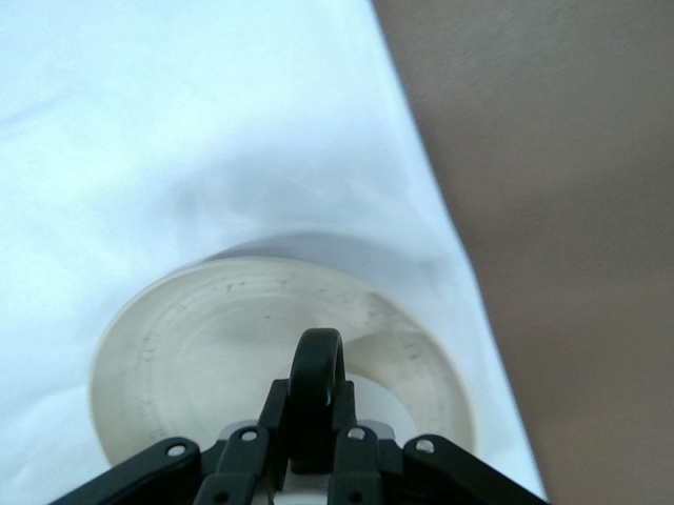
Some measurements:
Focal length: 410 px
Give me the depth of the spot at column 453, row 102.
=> 0.200 meters
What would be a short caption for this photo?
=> Black gripper above a pale round plate
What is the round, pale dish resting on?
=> A white cloth
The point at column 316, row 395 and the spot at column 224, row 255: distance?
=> 0.120 meters
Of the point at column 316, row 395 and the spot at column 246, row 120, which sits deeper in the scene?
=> the spot at column 246, row 120
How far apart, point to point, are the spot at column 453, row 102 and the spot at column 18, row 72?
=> 0.230 meters
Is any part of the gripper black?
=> Yes, it is.
